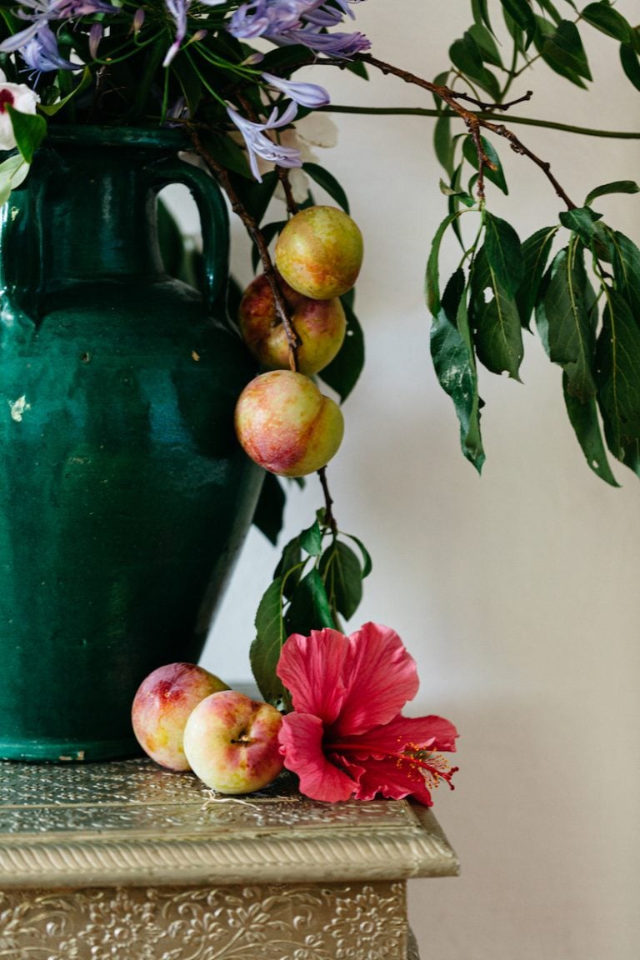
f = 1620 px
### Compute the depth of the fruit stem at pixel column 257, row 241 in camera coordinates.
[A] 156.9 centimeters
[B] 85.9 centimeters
[B]

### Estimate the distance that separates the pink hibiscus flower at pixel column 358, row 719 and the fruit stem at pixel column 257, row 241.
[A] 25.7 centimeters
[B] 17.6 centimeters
[A]

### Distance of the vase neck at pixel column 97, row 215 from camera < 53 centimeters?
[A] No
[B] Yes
[A]

